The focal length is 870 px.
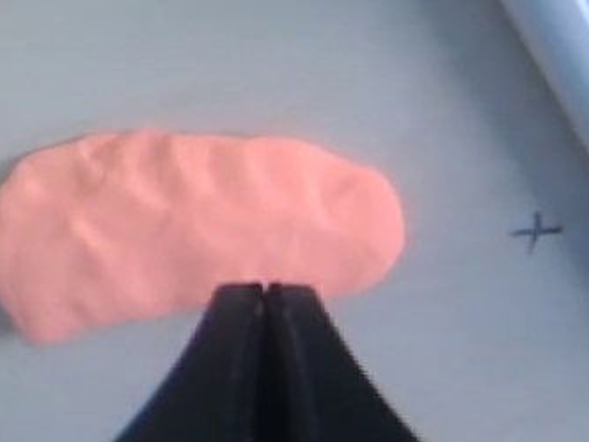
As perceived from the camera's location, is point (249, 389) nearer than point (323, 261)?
Yes

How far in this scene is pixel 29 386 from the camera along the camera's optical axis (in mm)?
199

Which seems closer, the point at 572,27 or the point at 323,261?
the point at 572,27

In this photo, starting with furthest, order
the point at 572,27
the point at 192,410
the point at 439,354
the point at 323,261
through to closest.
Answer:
the point at 439,354
the point at 323,261
the point at 572,27
the point at 192,410

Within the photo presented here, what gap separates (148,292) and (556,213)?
8.6cm

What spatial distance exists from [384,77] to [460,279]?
0.158 ft

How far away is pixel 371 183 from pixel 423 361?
0.154 feet

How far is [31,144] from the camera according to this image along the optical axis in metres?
0.176

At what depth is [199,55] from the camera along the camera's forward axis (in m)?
0.169

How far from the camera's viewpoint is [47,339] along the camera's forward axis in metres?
0.183

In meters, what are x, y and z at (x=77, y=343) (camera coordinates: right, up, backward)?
(-0.048, -0.027, -0.195)

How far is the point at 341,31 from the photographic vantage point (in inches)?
6.61

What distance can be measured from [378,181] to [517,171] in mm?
30

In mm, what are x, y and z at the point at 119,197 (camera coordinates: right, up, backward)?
(-34, 5, -172)

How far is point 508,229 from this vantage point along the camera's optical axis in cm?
18.6

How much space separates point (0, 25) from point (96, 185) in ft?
0.119

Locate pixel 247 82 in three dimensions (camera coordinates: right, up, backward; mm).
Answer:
(-9, 27, -172)

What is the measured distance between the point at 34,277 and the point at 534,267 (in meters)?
0.104

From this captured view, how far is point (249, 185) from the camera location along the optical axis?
17.1cm

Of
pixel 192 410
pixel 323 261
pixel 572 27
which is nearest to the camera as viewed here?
pixel 192 410

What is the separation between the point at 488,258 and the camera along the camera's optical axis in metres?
0.189

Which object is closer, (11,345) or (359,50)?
(359,50)

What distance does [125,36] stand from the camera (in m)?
0.167
